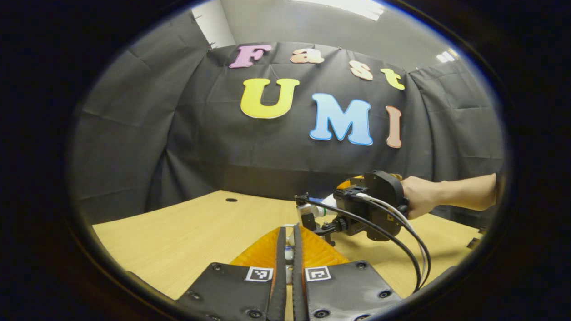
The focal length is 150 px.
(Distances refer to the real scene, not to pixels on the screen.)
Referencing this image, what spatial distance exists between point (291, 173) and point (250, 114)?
17.20 inches

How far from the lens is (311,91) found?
77.2 centimetres

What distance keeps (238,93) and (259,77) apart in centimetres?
19.3

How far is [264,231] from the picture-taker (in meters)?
0.386

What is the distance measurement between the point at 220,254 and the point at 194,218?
0.707ft

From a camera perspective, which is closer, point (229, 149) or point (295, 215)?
point (295, 215)

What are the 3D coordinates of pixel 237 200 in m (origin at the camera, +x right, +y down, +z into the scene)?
(-0.238, 0.224, 0.671)

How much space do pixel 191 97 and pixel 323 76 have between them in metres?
0.914

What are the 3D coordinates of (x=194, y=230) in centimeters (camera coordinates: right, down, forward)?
(-25.9, 22.4, 30.7)

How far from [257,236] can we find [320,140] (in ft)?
1.948

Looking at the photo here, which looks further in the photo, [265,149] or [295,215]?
[265,149]

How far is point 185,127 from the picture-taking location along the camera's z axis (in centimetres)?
75.0

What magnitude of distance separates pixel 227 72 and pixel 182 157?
74.4 centimetres

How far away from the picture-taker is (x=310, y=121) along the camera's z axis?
2.474ft

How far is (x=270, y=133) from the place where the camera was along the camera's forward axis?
75.3 centimetres

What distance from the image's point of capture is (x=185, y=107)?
760 mm

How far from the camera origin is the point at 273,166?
74.5cm

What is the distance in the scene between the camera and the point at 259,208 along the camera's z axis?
58.8 centimetres

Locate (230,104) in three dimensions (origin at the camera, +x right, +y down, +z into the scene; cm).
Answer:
(-32.8, -38.1, 77.0)

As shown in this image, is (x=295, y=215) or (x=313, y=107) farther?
(x=313, y=107)

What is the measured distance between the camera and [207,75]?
0.793 meters
